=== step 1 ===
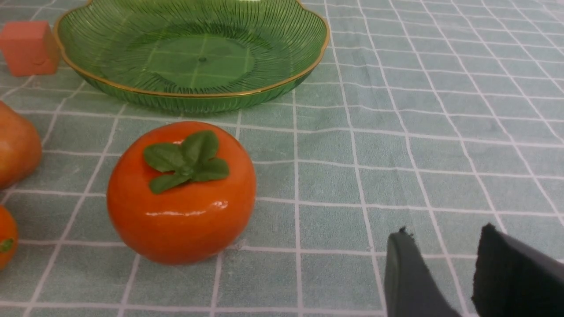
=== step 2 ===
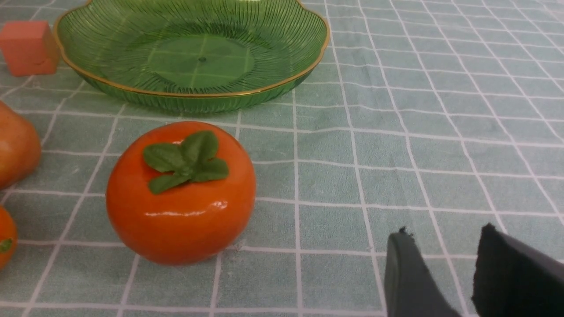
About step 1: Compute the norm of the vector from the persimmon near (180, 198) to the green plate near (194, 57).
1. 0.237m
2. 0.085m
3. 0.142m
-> 1
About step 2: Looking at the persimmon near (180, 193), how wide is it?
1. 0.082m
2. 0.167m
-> 1
